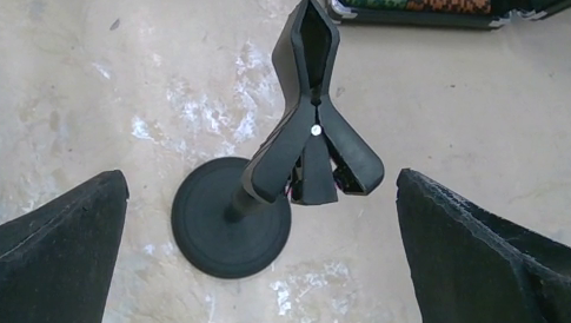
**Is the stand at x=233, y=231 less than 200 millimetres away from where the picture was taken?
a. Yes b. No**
b.

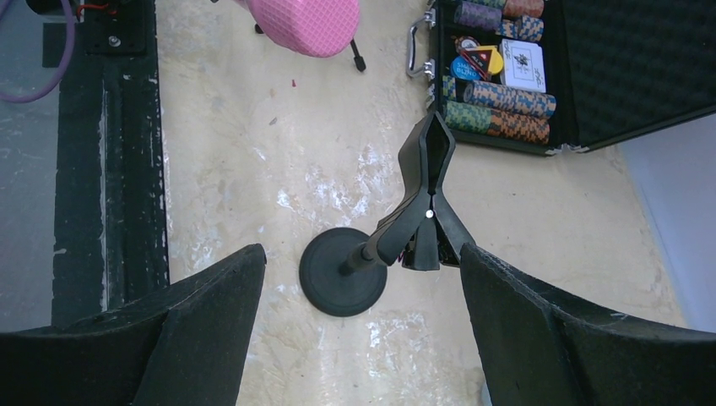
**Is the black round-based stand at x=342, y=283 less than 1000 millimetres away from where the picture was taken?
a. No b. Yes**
b.

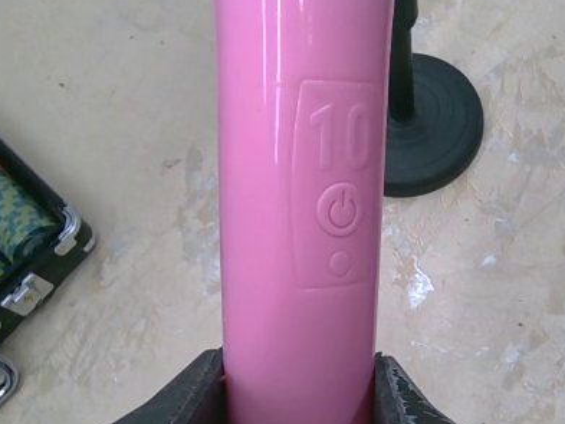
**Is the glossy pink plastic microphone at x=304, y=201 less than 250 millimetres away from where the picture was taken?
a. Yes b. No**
a.

